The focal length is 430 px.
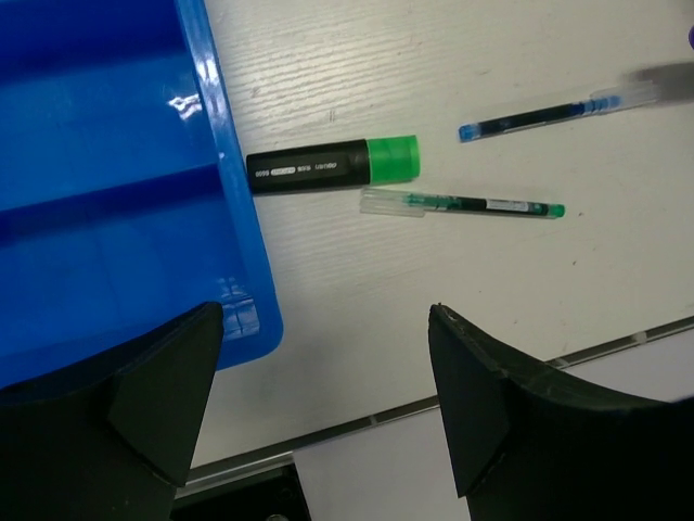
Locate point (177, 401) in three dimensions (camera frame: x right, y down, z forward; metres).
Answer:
(-0.042, 0.035, 0.110)

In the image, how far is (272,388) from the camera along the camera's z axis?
0.942 ft

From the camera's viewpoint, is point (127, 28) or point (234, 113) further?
point (234, 113)

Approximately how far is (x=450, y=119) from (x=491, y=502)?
24.0 cm

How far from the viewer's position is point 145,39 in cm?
22.8

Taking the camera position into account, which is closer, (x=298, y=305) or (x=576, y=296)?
(x=298, y=305)

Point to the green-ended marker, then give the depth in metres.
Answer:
(326, 166), 0.254 metres

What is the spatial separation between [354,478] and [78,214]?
0.826 feet

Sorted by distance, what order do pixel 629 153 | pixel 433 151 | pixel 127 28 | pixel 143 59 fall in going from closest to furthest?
pixel 127 28
pixel 143 59
pixel 433 151
pixel 629 153

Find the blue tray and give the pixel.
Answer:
(233,251)

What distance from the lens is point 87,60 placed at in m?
0.234

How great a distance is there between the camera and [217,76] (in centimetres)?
17.5

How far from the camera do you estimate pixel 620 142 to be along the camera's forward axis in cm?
29.5

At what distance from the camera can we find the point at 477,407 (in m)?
0.096

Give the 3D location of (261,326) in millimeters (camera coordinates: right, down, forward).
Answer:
(-35, 28, 193)

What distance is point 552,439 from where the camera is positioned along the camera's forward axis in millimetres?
62

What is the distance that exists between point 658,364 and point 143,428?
37.6 centimetres

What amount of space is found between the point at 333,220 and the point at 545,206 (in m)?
0.145

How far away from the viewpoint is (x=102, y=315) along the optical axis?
0.261 meters
